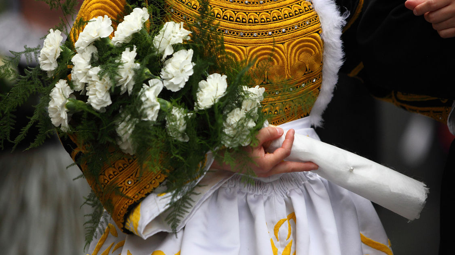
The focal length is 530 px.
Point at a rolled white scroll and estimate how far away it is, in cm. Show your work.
Location: (360, 175)
Edges: (275, 139), (424, 204)
Apparent span = sqrt((424 - 275)**2 + (204 - 139)**2) = 163 px
True span ~ 23.4 cm
Depth = focal length * true span / apparent span = 530 * 23.4 / 163 = 76.1 cm
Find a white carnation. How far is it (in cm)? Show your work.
Location: (60, 105)
Edges: (60, 127), (61, 79)
Apparent span = sqrt((61 - 60)**2 + (127 - 79)**2) = 48 px
True span ~ 6.3 cm
Depth = focal length * true span / apparent span = 530 * 6.3 / 48 = 69.6 cm
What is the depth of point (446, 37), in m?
0.772
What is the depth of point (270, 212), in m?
0.791
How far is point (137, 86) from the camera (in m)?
0.685
